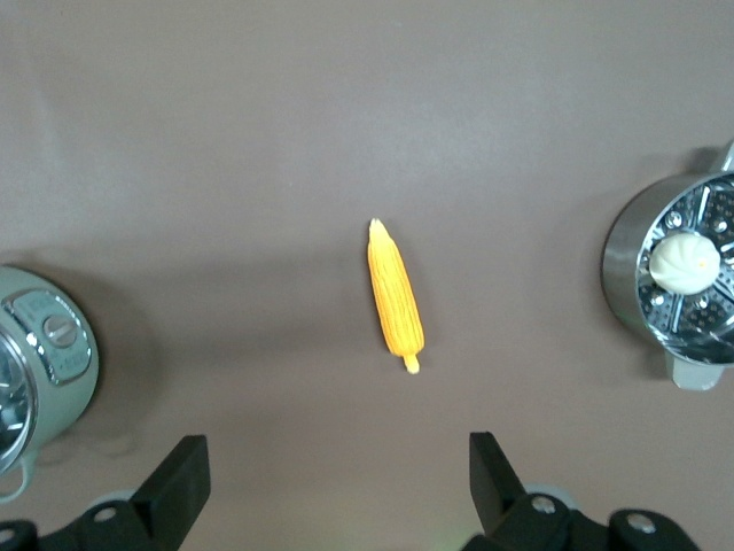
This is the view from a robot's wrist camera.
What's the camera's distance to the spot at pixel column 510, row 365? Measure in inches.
24.2
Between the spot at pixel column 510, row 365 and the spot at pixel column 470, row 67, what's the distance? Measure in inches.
15.5
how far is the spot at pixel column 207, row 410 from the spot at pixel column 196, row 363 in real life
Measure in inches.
2.8
